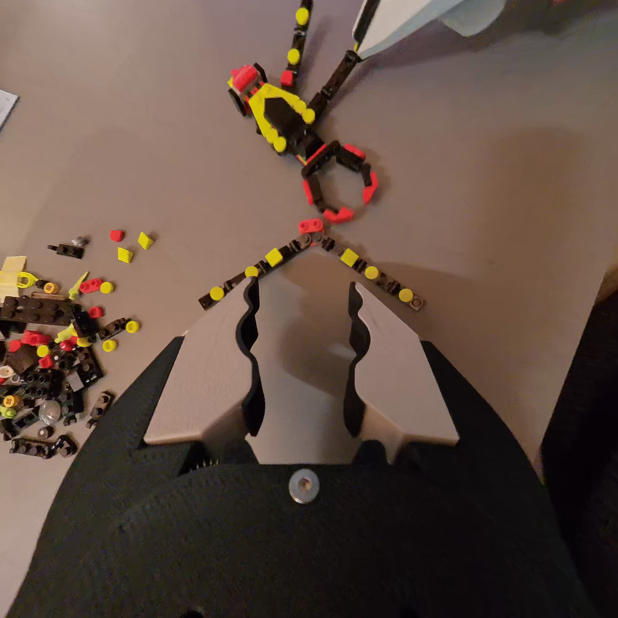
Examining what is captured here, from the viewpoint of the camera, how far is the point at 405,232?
0.167 metres

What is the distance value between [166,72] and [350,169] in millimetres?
165

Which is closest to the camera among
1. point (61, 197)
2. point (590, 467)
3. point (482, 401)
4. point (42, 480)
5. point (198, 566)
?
point (198, 566)

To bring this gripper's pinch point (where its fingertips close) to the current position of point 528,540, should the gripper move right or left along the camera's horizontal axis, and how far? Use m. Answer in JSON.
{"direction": "right", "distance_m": 0.039}

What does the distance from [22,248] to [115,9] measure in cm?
20.7

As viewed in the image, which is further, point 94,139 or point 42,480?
point 94,139

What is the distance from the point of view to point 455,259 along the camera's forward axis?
162 millimetres

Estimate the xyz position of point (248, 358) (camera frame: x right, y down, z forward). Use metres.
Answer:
(-0.019, 0.016, 0.084)

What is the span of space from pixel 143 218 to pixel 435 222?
0.655ft

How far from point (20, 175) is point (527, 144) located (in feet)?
1.190

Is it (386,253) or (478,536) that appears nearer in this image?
(478,536)

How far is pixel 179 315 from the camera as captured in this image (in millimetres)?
174

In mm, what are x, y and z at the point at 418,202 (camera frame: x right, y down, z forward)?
(72, -69, 169)

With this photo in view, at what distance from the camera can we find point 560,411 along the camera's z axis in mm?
154

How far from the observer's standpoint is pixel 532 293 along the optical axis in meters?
0.155

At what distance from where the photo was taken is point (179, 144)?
190mm

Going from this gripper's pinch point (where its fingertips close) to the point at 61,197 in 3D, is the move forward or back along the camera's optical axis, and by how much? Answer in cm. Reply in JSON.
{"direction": "forward", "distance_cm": 4.0}

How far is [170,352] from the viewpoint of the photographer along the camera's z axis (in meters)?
0.087

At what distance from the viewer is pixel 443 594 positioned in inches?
1.51

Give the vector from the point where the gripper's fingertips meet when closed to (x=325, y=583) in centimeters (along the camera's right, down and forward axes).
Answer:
(0.2, 5.6, -11.3)

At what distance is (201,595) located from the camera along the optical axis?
0.038 metres

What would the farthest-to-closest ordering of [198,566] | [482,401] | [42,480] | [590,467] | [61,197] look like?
[61,197] > [42,480] > [590,467] > [482,401] > [198,566]

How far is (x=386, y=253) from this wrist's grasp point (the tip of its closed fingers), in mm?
56

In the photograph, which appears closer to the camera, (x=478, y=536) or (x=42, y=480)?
(x=478, y=536)

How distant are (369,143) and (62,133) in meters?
0.234

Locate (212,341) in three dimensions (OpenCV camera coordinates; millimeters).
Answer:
(-34, 11, 91)

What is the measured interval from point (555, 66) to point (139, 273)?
0.312 metres
